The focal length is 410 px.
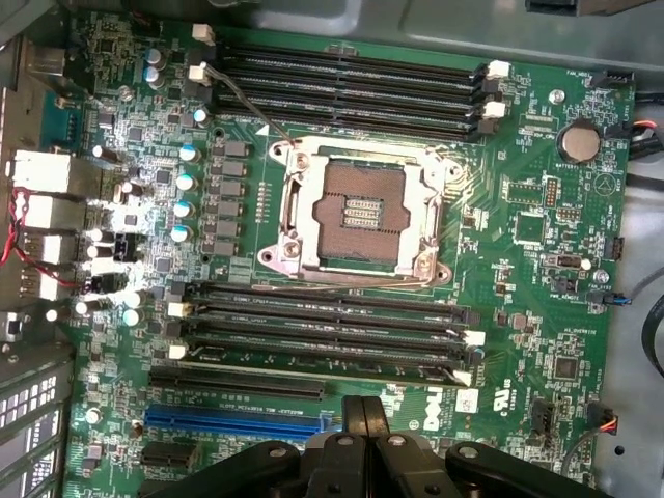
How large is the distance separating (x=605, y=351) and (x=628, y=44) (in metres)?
0.157

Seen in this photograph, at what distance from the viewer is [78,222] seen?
20.7cm

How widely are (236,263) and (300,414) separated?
8.8 cm

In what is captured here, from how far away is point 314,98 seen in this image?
0.696 feet

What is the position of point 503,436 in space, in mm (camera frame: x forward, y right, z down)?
(221, 94, 100)

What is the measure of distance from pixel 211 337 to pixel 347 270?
0.259 ft

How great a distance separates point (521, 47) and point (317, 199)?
0.132 m

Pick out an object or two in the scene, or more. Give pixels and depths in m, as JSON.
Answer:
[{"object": "empty processor socket", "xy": [358, 213], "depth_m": 0.217}]

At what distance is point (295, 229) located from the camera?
21.3 cm

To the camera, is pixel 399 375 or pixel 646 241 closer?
pixel 399 375

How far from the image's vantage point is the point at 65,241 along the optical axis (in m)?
0.202

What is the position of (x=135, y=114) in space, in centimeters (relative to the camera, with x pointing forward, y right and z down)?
(21.3, -10.3, -7.3)

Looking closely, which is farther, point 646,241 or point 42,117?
point 646,241

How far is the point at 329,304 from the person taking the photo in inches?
8.42

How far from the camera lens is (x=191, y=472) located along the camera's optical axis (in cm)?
21.6

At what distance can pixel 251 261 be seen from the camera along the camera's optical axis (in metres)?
0.216

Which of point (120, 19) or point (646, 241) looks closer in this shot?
point (120, 19)

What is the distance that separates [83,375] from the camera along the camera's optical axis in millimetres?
214
